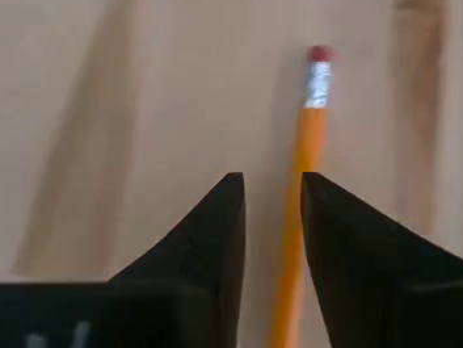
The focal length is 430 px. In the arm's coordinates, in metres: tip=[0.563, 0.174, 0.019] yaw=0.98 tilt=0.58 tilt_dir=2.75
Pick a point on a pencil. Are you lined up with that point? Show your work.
Pencil: at (308, 128)
Where the gripper would land: (280, 190)
Offset right in the image ≈ 0.008 m
Offset up in the image ≈ 0.016 m
Image right, in the arm's axes = (cos(yaw), sin(yaw)) = (cos(0.98), sin(0.98)) = (0.557, 0.830)
Image up, in the arm's axes = (-sin(yaw), cos(yaw)) = (-0.830, 0.557)
Move = offset right × image right + offset up × image up = 0.008 × (0.557, 0.830) + 0.016 × (-0.830, 0.557) = (-0.009, 0.016) m
Goal = tip + move = (0.563, 0.174) + (-0.009, 0.016) = (0.554, 0.190) m
Distance to move = √((-0.009)² + 0.016²) = 0.018 m
Lined up (within 0.02 m)? 0.018 < 0.02, so yes
